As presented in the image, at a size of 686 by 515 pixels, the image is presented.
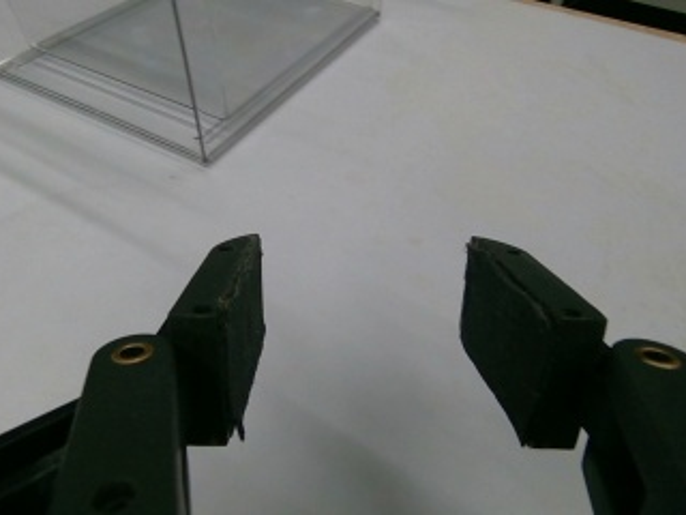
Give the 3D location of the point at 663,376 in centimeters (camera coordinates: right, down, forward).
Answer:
(4.4, 1.6, 6.6)

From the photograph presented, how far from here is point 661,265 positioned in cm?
19.6

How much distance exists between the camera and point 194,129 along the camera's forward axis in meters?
0.234

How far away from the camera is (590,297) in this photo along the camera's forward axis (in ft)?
0.602

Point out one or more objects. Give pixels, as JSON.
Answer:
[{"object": "clear box", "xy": [183, 65]}]

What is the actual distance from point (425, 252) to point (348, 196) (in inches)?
1.74

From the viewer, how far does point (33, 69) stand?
0.259 m

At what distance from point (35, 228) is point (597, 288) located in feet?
0.748

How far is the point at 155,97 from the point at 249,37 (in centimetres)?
6.7

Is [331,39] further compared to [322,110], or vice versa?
[331,39]

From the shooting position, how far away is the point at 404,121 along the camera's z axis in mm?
250

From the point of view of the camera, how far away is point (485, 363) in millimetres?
94

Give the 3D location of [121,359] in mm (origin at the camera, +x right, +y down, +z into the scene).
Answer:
(-33, 15, 67)

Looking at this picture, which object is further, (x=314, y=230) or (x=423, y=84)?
(x=423, y=84)

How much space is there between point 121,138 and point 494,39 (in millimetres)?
246

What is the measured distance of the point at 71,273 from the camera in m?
0.173

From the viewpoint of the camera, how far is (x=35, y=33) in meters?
0.255

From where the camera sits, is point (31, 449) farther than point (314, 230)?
No
